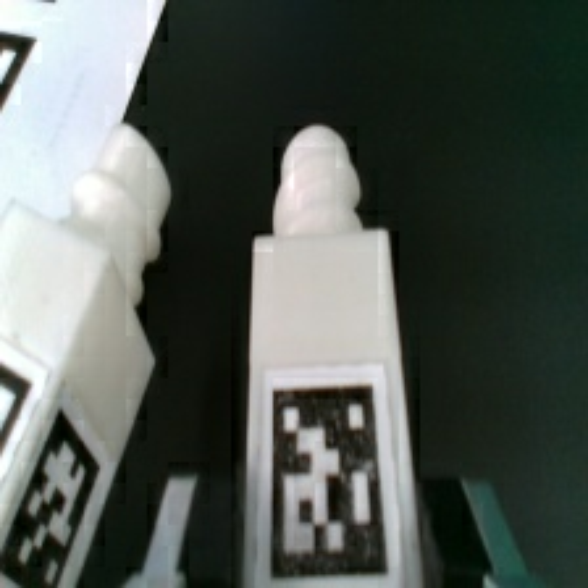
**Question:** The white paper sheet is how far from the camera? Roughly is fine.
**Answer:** 16 cm

